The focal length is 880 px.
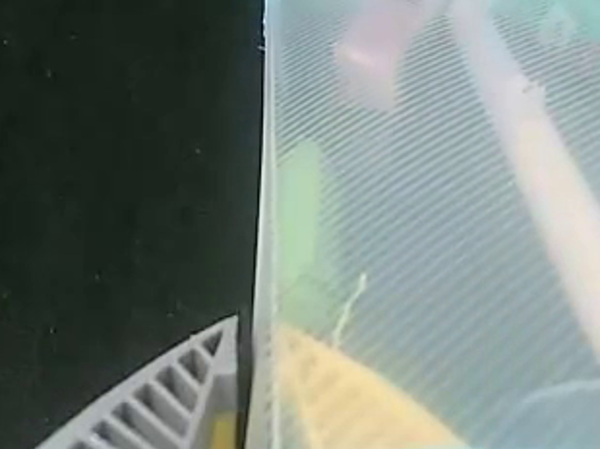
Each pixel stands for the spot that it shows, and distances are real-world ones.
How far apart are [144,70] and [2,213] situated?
58mm

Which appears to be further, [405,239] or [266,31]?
[266,31]

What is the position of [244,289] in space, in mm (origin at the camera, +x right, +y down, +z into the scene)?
(-16, 18, 252)

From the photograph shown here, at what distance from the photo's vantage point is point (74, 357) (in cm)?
25.2

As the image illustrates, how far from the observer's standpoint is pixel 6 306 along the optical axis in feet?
0.836

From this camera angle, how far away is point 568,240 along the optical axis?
0.207 m

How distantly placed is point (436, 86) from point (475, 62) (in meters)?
0.014

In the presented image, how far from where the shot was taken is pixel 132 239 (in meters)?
0.255

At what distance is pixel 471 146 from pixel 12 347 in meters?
0.140

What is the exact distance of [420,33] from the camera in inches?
9.85

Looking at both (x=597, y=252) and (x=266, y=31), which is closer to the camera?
(x=597, y=252)

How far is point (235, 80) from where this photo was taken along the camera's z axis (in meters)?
0.260

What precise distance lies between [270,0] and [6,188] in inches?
3.71

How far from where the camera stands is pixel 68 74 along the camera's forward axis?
0.262 m

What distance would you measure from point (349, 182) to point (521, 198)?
0.141ft

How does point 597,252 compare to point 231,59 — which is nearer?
point 597,252

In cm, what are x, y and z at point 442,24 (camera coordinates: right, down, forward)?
(4.1, -5.8, 25.1)

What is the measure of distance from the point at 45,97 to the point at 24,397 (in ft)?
0.283

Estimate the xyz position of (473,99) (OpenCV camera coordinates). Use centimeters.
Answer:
(4.7, -3.4, 23.9)

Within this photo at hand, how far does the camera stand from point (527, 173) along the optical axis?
0.222 meters

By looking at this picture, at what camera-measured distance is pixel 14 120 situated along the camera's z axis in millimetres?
261
